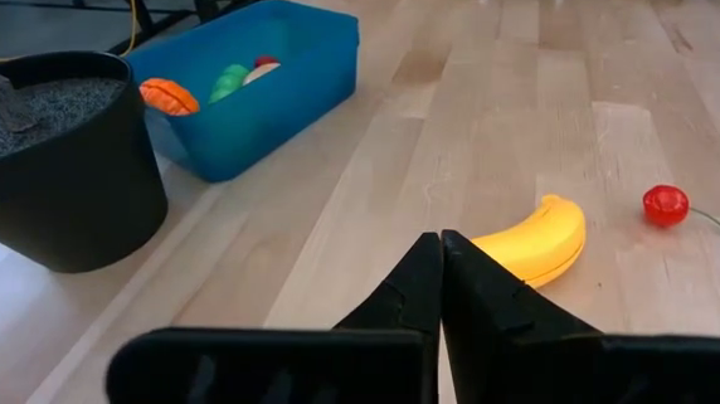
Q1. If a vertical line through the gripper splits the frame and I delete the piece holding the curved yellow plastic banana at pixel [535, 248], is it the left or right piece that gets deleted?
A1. right

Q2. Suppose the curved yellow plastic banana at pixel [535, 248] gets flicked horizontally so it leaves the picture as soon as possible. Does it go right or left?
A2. right

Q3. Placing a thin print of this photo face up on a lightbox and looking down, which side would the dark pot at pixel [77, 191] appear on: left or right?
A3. left

